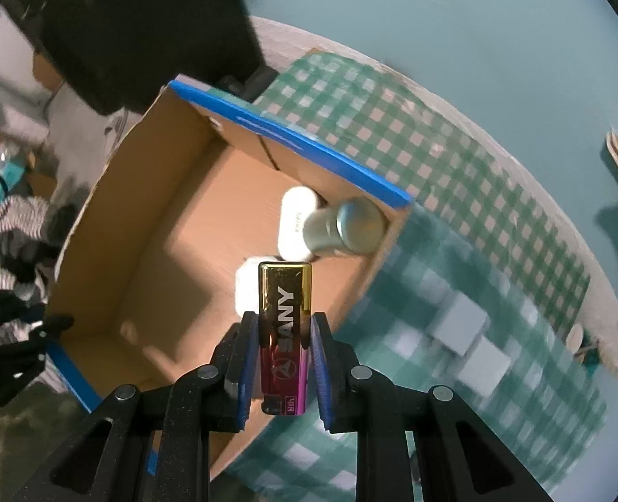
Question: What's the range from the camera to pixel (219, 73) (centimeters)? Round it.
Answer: Approximately 77 centimeters.

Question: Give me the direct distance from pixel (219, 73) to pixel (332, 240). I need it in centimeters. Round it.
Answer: Roughly 89 centimeters in a straight line.

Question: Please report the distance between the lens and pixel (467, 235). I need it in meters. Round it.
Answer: About 0.58 meters.

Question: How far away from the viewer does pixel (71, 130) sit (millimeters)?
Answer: Looks like 1179 millimeters.

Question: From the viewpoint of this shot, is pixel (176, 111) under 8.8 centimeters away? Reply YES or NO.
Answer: NO

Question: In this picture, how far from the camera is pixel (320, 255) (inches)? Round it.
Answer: Roughly 10 inches from the viewpoint.

